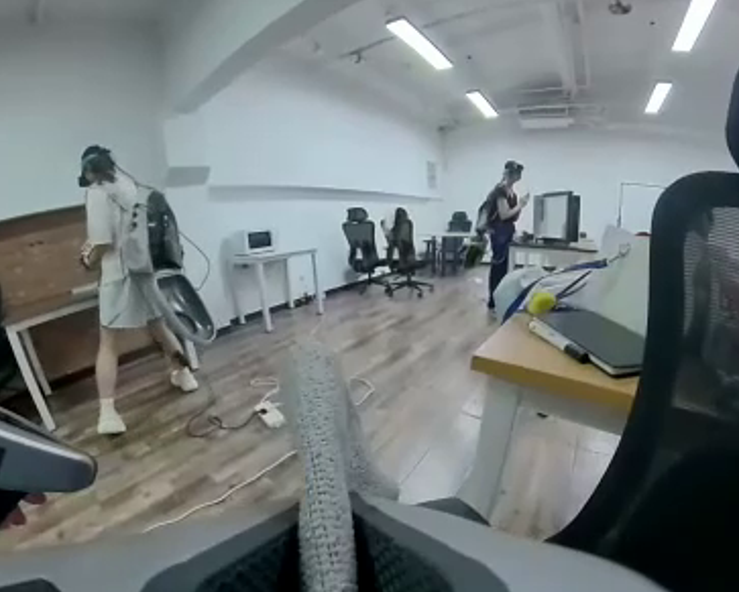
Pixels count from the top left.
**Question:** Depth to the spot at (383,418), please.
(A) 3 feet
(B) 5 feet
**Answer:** (B) 5 feet

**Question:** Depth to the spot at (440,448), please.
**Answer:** 4 feet

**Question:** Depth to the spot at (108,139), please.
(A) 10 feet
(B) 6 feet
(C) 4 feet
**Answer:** (B) 6 feet

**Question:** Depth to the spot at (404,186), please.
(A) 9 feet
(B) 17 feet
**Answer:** (B) 17 feet

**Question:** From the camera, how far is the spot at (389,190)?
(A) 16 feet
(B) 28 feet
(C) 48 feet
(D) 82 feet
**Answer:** (A) 16 feet

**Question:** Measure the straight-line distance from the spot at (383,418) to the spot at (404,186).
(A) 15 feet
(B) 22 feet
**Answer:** (A) 15 feet

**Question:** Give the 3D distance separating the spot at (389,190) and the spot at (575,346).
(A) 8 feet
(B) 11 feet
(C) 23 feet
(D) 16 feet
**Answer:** (D) 16 feet

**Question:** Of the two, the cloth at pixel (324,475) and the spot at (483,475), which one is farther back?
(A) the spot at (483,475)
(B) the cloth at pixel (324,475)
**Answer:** (A) the spot at (483,475)

